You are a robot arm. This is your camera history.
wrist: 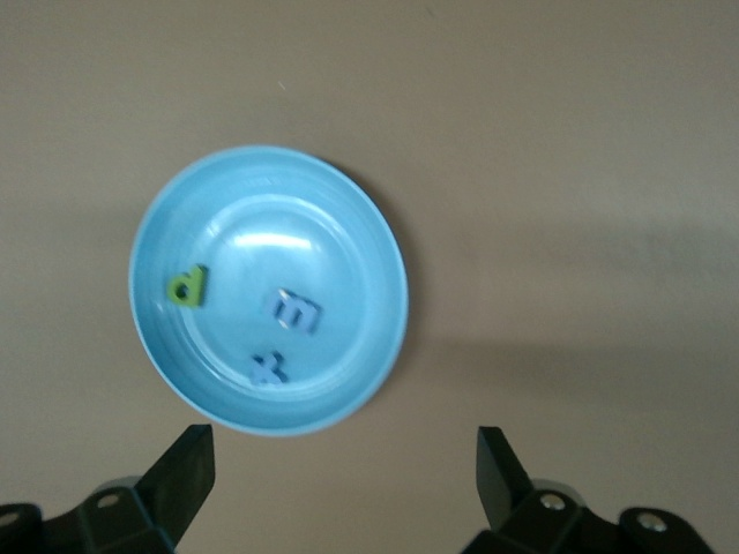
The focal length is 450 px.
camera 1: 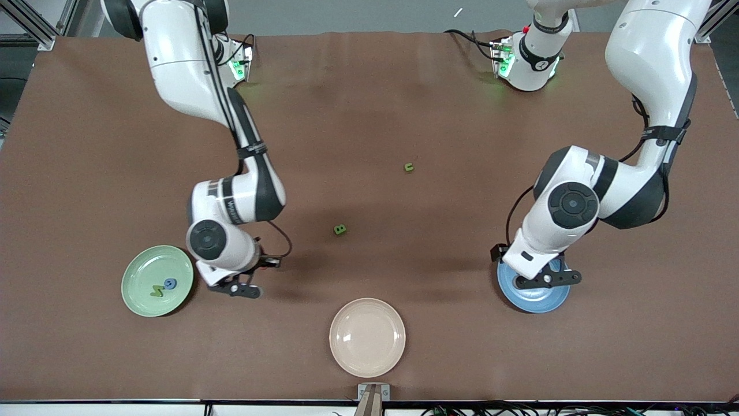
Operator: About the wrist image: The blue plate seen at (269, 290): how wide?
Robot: around 19.9 cm
